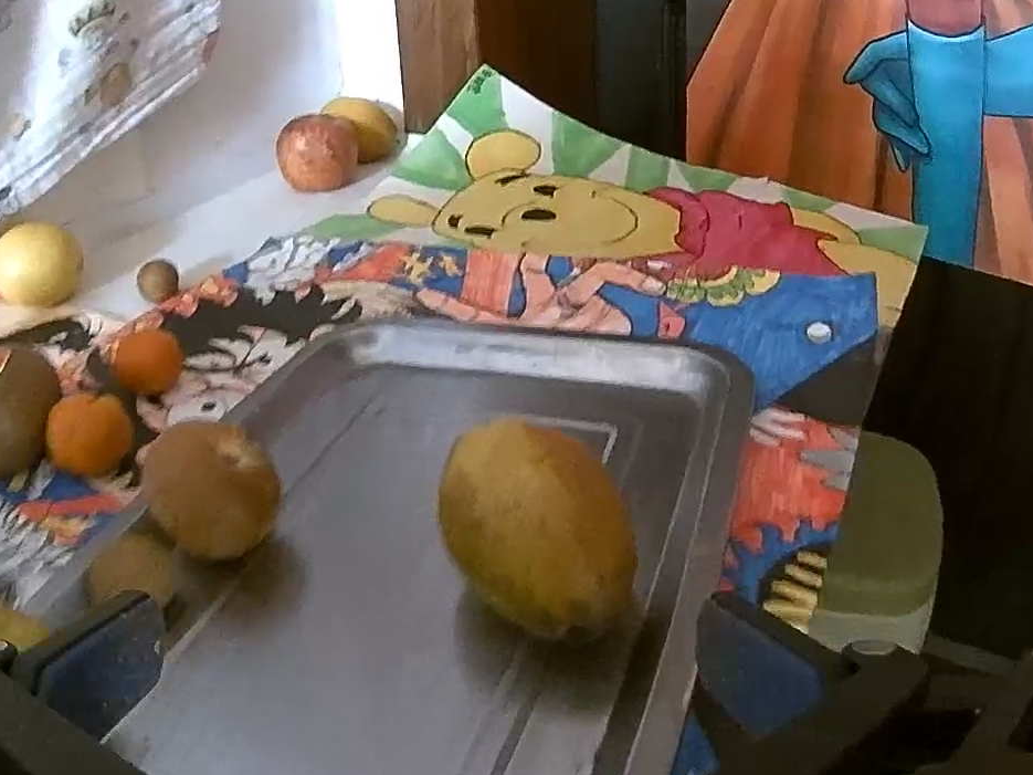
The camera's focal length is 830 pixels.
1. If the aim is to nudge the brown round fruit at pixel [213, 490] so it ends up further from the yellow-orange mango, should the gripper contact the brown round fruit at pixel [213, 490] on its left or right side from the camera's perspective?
right
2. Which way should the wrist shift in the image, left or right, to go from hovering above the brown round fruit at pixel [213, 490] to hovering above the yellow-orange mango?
right
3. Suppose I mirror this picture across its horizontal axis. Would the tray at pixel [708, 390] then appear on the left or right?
right
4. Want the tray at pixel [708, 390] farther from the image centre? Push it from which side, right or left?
left
